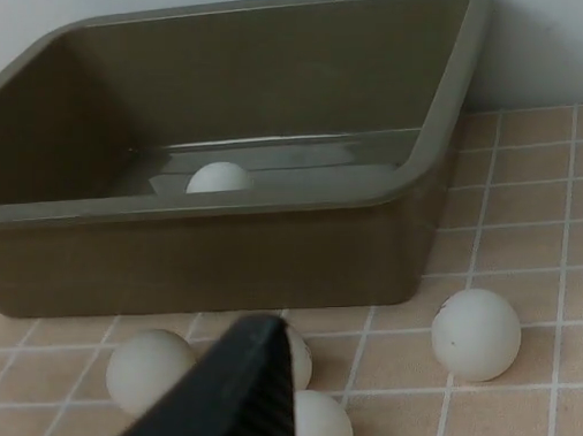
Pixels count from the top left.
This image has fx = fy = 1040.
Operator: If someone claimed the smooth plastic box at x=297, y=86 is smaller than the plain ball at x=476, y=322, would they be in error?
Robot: yes
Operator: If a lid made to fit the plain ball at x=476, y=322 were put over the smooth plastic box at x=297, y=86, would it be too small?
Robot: yes
